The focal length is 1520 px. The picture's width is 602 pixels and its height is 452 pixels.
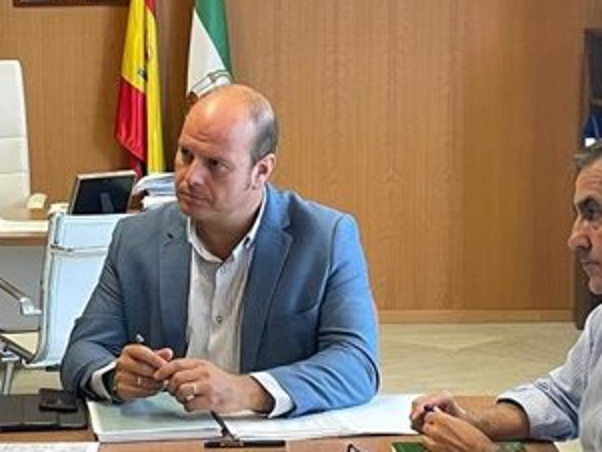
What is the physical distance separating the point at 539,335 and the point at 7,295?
111 inches

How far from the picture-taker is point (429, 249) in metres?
7.59

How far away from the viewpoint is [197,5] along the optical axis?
23.5 feet

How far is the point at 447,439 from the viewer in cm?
249

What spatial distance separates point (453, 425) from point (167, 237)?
954mm

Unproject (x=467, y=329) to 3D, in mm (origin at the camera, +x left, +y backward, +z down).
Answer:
(-800, -7495, 501)

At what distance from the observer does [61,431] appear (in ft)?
9.05

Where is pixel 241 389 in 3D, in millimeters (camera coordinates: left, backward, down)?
(110, -2808, 301)

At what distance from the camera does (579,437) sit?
9.06ft

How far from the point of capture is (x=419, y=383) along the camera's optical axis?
6357 millimetres

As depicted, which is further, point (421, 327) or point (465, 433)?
point (421, 327)

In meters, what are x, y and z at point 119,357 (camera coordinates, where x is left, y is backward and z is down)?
(0.36, -3.03, 0.26)

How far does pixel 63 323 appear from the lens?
491cm

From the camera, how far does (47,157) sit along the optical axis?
7.42 m

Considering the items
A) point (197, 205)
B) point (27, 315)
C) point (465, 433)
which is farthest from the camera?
point (27, 315)

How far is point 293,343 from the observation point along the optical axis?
10.2 ft

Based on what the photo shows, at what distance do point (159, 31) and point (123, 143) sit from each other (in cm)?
59

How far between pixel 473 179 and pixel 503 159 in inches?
6.7

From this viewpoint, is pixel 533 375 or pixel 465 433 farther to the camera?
pixel 533 375

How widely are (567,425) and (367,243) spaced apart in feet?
15.6

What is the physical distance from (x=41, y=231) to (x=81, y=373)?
8.60 feet

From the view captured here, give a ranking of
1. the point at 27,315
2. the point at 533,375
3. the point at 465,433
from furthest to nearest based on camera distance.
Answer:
the point at 533,375
the point at 27,315
the point at 465,433

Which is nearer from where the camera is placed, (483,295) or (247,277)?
(247,277)
